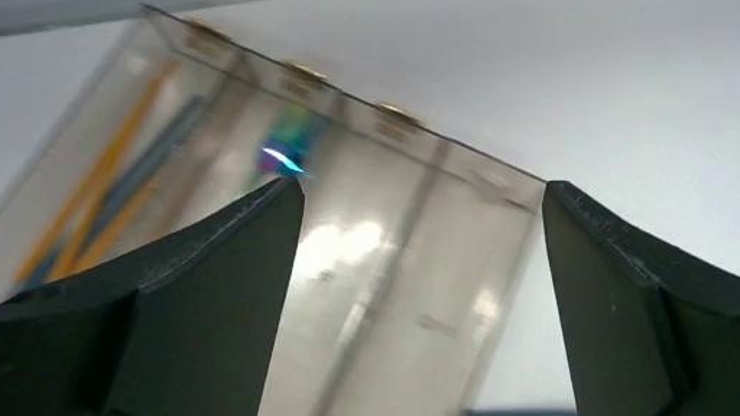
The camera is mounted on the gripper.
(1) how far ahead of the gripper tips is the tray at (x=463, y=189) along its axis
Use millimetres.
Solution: 160 mm.
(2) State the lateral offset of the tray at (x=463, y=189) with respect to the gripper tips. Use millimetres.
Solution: Close to 21 mm right.
